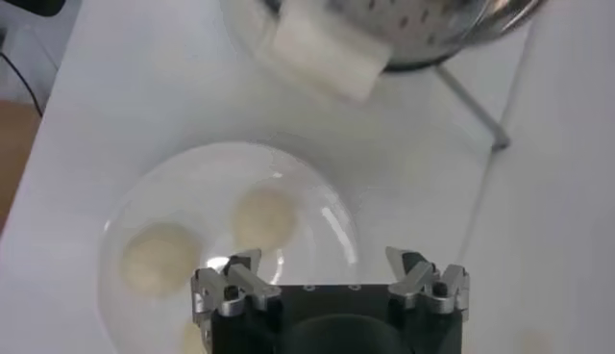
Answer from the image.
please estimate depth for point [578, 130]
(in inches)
about 22.5 in
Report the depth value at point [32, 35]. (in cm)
about 74.6 cm
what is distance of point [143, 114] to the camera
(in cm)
about 36.2 cm
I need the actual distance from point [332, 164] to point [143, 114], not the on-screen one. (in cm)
about 23.7 cm
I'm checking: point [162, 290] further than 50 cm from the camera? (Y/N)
N
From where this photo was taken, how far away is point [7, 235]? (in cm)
about 33.1 cm
